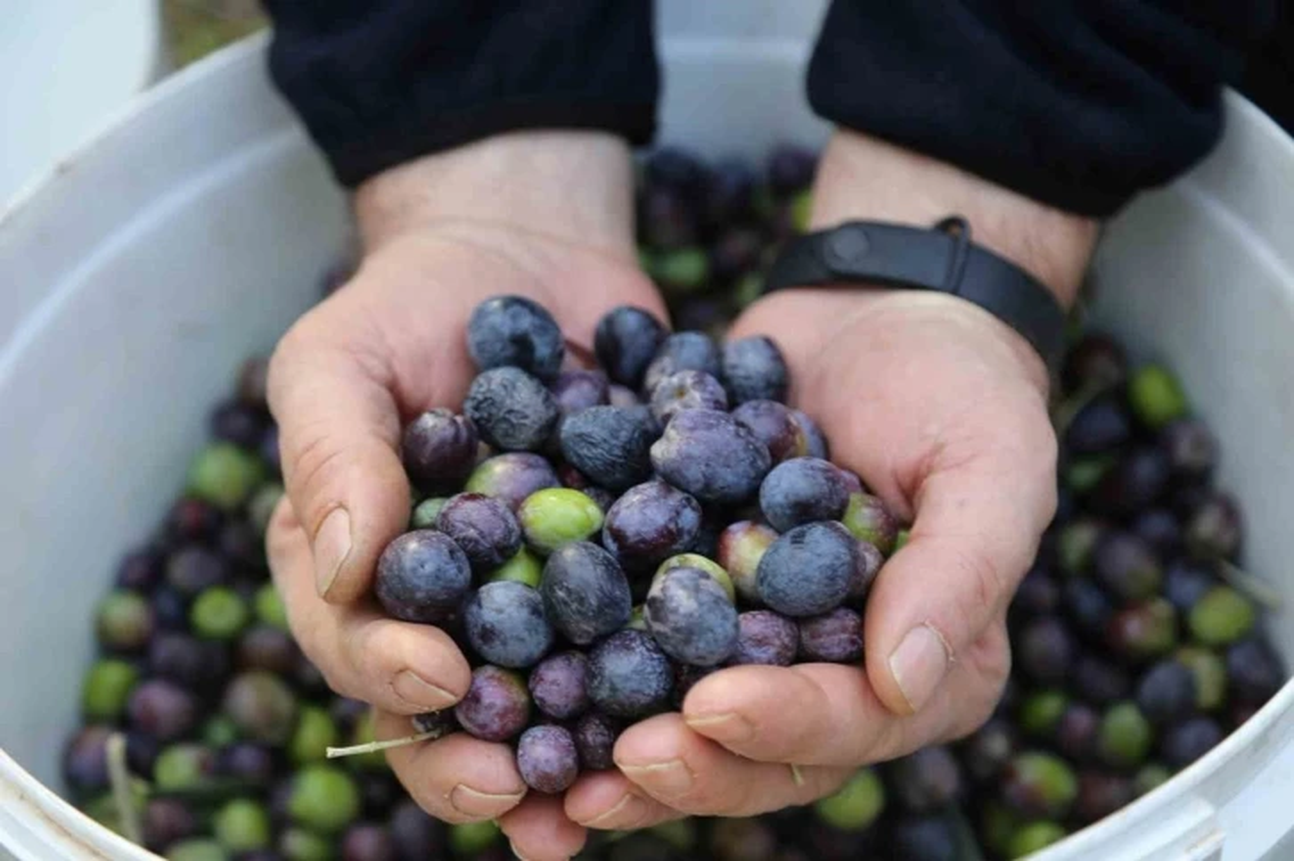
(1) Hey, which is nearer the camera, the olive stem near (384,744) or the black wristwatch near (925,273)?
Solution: The olive stem is closer.
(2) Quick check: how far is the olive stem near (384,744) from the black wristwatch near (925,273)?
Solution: Approximately 18.3 centimeters.
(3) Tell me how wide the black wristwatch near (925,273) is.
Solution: Close to 1.7 centimeters.
